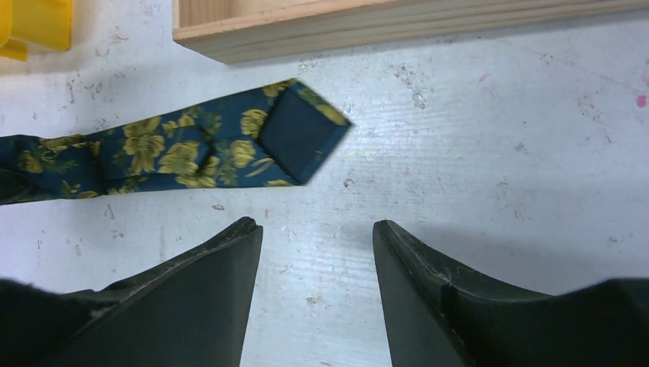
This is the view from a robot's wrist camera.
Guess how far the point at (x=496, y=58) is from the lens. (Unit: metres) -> 0.175 m
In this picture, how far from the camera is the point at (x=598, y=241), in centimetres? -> 16.0 cm
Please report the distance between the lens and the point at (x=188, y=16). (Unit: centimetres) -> 19.9 cm
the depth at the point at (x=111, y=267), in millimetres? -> 296 mm
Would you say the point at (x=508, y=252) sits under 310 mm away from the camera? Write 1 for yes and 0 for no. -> 1
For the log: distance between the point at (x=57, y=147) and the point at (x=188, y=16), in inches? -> 6.4 in
